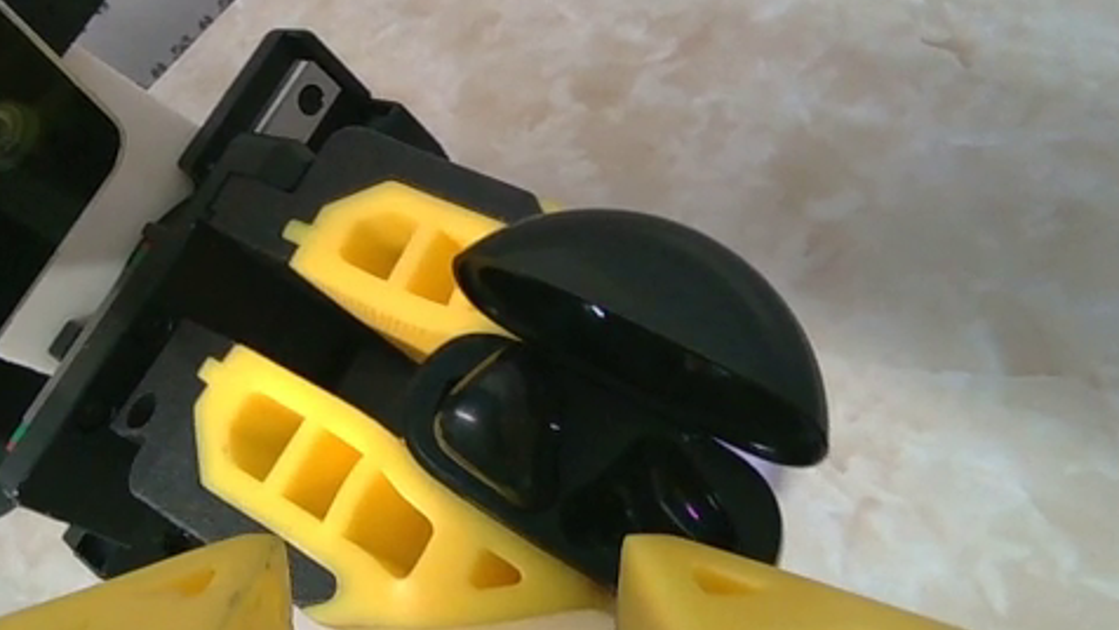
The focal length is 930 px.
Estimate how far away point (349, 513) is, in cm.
12.0
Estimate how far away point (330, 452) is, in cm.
12.6
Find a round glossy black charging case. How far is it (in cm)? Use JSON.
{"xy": [626, 327], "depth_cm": 10.0}
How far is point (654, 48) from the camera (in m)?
0.534
